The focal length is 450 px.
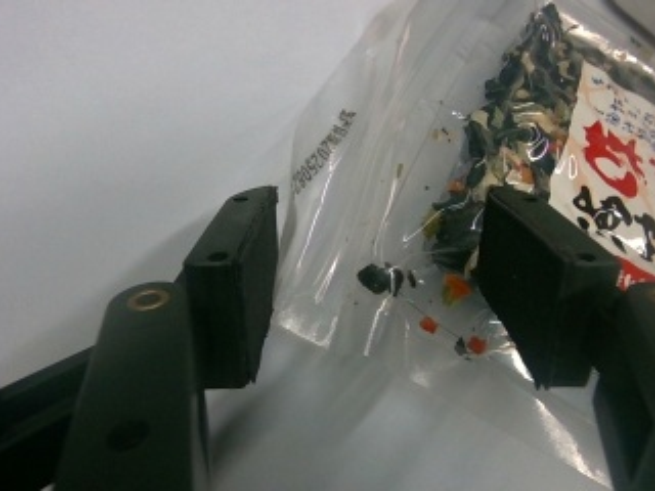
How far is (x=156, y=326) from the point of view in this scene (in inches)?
2.68

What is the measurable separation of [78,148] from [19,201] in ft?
0.059

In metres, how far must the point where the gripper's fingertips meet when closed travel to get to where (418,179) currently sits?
0.018

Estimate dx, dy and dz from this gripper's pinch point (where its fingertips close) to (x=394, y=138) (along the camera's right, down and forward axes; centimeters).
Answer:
(0.7, -2.4, 1.1)

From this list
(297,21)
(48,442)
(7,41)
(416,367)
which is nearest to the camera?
(48,442)

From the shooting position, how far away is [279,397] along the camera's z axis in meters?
0.096

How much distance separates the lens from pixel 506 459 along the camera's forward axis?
4.06 inches

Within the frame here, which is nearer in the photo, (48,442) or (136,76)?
(48,442)

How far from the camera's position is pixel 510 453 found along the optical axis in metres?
0.098

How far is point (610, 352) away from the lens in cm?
6.7

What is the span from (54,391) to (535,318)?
0.081 meters

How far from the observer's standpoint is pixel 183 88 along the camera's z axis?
125 millimetres

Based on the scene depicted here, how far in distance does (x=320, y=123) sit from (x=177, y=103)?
1.54 inches

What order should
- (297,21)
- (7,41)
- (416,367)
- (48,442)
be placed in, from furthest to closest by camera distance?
(297,21) > (7,41) > (416,367) > (48,442)

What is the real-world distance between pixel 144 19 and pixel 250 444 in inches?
4.80

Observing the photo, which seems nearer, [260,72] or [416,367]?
[416,367]

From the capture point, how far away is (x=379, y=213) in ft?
0.346

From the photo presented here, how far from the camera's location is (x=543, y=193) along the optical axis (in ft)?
0.373

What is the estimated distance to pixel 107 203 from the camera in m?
0.105

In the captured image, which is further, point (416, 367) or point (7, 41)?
point (7, 41)

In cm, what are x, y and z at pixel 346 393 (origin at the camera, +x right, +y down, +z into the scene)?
(0.5, 3.3, 10.0)

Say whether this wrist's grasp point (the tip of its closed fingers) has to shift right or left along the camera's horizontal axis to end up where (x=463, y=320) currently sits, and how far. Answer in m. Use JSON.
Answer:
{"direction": "right", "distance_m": 0.020}

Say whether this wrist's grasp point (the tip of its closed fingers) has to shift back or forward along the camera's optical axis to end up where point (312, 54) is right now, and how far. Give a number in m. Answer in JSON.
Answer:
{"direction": "forward", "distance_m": 0.038}

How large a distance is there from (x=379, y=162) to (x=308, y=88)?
0.042 metres

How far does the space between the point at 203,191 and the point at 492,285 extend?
73 millimetres

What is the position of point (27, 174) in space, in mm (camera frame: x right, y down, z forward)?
(-68, -16, 104)

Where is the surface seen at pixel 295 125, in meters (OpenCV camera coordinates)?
(-0.009, -0.035, 0.131)
